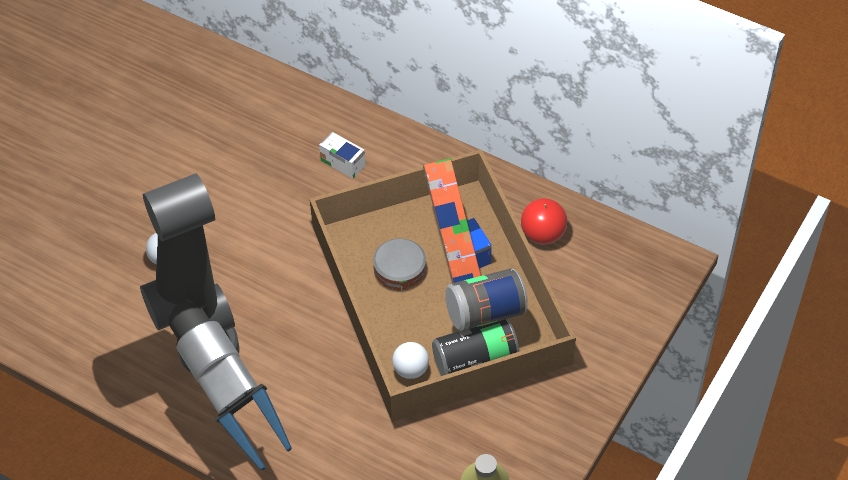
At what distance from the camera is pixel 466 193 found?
2.788 metres

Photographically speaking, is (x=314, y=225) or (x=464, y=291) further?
(x=314, y=225)

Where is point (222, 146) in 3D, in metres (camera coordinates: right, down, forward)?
(-0.348, -0.162, 2.860)

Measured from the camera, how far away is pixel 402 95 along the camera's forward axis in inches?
114.90

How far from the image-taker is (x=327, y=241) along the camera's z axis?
8.666 feet

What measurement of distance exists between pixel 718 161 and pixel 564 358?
0.394 metres

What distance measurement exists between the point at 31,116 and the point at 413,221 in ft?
2.340

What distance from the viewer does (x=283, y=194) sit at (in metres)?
2.795

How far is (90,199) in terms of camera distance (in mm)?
2793

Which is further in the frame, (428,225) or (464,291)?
(428,225)

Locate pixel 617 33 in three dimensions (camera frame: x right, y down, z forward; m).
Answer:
(0.293, -0.313, 2.509)

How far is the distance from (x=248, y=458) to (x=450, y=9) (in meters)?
0.788

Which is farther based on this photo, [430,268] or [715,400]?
[430,268]

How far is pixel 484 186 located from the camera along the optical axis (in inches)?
109.32

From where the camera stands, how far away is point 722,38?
239.9 cm

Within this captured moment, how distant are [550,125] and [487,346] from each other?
0.434m

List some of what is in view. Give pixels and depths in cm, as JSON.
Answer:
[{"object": "box", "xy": [342, 155], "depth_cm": 278.8}]

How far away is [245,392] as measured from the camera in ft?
7.837
